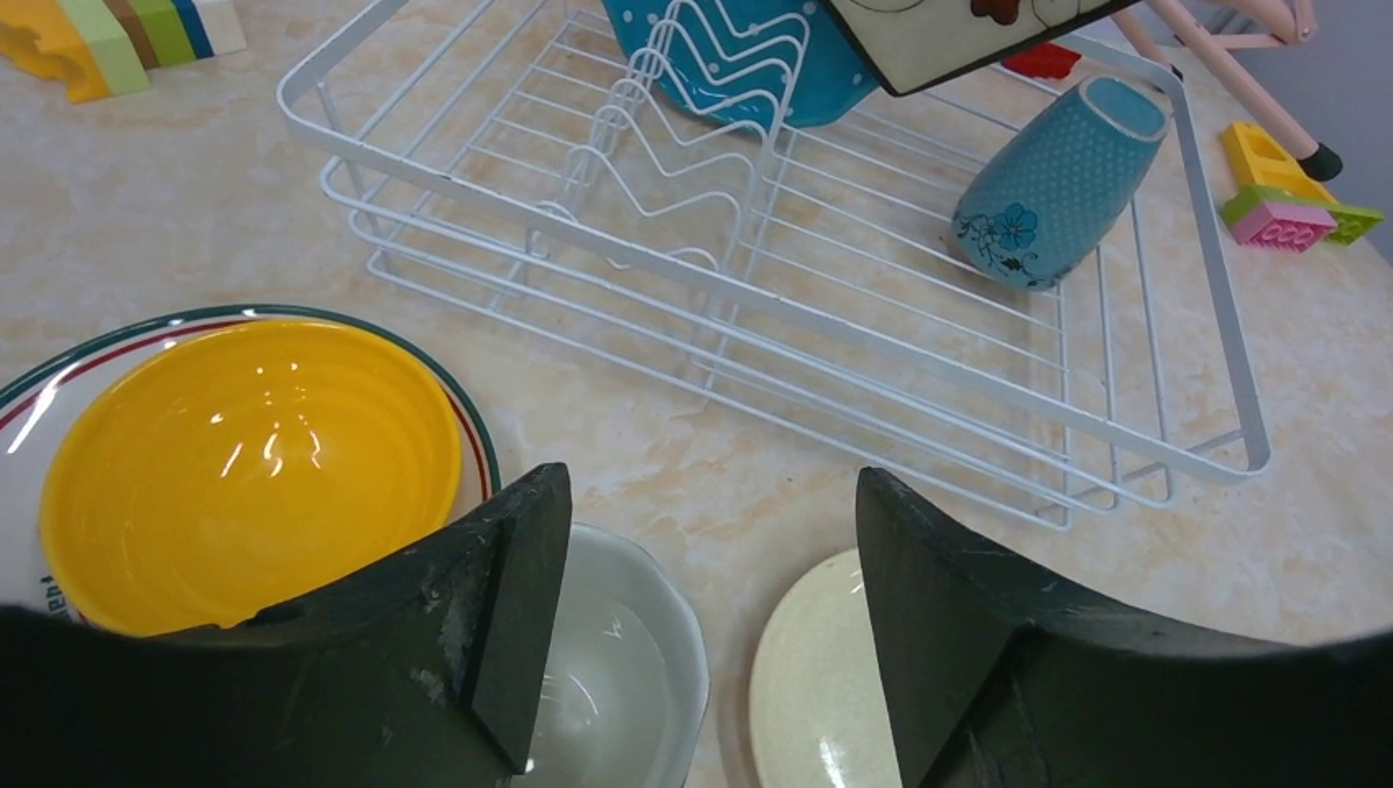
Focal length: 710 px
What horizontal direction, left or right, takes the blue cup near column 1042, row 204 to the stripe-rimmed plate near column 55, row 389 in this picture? Left.
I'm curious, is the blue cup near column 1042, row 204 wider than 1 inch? Yes.
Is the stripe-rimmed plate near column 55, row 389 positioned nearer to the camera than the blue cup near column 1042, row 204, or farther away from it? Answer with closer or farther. Closer.
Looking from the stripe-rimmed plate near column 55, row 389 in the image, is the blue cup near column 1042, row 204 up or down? Up.
